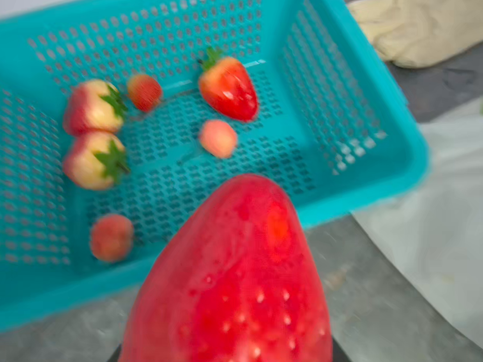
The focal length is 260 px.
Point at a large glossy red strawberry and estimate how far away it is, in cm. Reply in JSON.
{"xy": [226, 357], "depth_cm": 5.6}
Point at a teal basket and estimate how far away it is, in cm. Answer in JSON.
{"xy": [333, 138], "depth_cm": 27.7}
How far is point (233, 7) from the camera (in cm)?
29.8
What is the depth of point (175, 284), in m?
0.07
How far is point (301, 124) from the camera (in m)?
0.32
